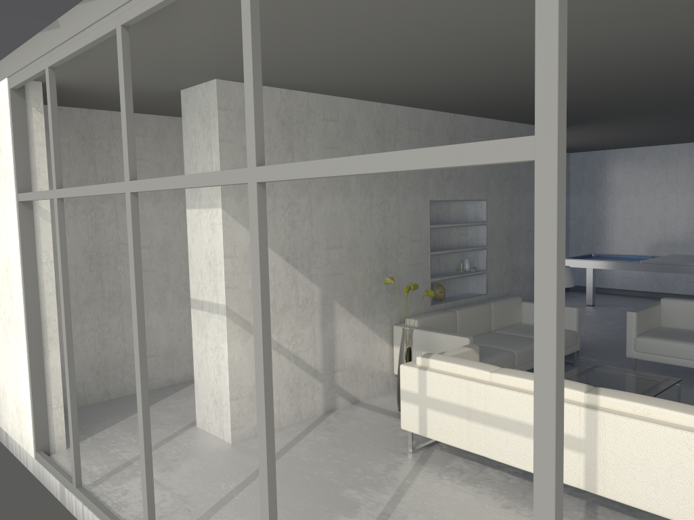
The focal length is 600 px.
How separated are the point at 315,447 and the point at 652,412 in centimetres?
216

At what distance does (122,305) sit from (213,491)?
2361mm

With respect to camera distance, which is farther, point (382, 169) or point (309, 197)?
point (309, 197)

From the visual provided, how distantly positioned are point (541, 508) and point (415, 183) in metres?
4.33

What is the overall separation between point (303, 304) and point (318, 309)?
0.54 feet

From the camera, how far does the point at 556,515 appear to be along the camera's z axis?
125 cm

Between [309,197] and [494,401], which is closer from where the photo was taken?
[494,401]

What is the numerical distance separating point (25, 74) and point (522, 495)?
148 inches

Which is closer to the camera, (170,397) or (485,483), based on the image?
(485,483)

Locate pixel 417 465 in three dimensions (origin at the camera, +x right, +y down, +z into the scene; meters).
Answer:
(0.45, 1.29, 3.78)

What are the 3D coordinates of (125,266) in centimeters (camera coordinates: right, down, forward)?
(-196, 6, 530)

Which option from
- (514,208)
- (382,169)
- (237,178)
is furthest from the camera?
(514,208)

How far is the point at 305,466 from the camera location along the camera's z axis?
3.81 metres

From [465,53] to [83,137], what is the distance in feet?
10.7

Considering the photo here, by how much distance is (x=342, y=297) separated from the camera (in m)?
4.87

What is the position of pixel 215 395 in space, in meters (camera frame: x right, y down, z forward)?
(-0.95, 0.97, 4.32)

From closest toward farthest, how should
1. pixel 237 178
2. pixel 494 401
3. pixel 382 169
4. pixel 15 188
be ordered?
1. pixel 382 169
2. pixel 237 178
3. pixel 494 401
4. pixel 15 188

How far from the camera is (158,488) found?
3.55m

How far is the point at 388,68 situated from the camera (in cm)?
381

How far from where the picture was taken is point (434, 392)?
3756mm

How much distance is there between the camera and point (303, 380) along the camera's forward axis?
463 cm

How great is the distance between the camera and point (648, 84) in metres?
4.55

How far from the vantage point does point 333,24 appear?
285cm
